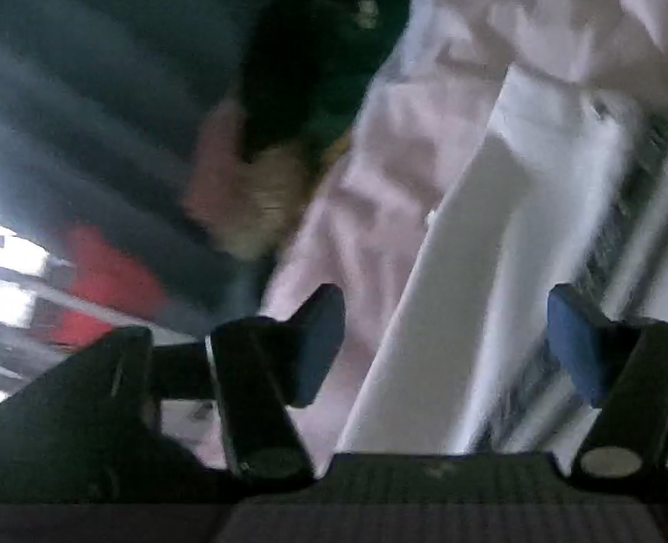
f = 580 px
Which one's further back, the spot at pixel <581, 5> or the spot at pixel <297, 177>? The spot at pixel <297, 177>.
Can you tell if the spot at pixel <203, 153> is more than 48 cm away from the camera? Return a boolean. True
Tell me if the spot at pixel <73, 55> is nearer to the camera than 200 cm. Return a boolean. True
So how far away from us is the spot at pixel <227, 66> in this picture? 116.6 cm.
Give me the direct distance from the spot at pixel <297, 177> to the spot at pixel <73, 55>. 58.9 cm.
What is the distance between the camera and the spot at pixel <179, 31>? 112.2 cm.
